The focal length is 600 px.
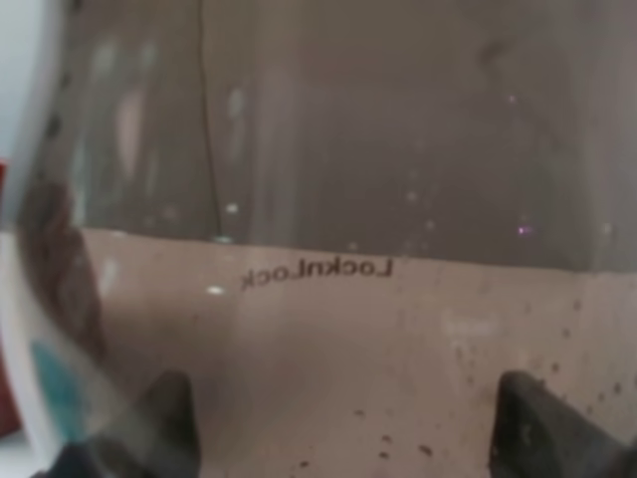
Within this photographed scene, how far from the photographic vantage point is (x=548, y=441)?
10.4 cm

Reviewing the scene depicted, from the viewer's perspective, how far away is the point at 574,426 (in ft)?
0.315

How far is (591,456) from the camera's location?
0.298ft

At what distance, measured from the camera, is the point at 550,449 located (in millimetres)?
103
